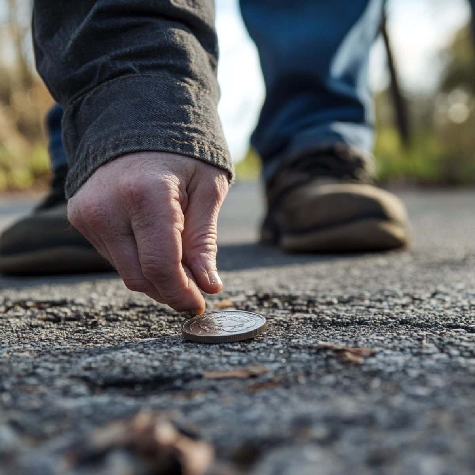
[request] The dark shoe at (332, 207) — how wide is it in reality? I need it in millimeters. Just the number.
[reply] 101
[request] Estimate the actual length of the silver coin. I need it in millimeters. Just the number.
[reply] 51
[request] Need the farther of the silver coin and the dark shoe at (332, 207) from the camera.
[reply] dark shoe
